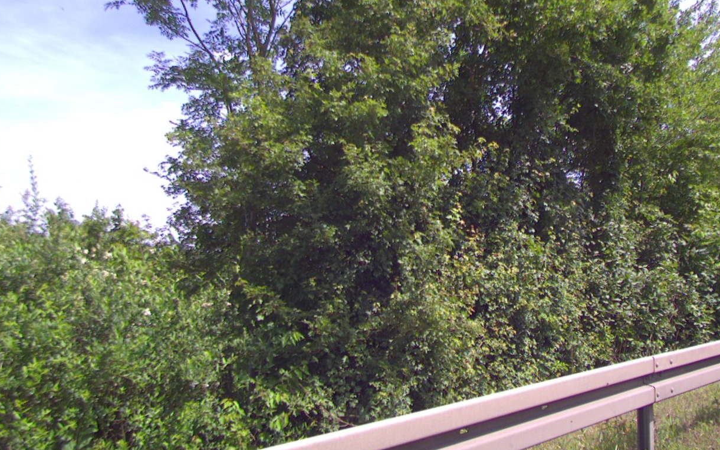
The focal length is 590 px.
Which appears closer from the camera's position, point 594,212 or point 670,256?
point 594,212

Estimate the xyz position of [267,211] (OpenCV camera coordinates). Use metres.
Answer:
(-0.86, -0.12, 5.50)

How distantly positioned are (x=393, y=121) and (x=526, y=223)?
2625 mm

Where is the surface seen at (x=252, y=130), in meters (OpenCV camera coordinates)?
(-1.00, -0.85, 5.55)

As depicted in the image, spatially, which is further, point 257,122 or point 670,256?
point 670,256

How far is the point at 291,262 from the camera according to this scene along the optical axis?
5.57m

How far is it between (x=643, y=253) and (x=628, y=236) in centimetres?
232

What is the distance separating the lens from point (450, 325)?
5377 millimetres

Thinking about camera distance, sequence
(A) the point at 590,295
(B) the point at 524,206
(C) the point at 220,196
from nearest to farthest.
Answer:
1. (C) the point at 220,196
2. (B) the point at 524,206
3. (A) the point at 590,295

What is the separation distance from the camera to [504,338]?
19.7 ft

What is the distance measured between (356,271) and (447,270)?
1046mm

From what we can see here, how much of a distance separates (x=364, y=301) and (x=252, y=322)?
3.70 feet

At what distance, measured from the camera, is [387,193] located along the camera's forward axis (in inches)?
209

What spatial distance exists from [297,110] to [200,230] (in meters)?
3.35

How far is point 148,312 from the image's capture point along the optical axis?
4.30 m

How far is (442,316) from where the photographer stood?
5.91 metres

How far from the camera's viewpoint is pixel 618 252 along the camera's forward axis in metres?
8.29

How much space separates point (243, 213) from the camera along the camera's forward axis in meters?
5.79

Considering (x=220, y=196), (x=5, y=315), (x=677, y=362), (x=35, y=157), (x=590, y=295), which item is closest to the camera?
(x=5, y=315)

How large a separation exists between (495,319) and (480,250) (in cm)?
75

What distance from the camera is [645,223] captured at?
10.4m

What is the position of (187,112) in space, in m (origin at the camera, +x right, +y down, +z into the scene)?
(-1.93, -1.21, 6.72)
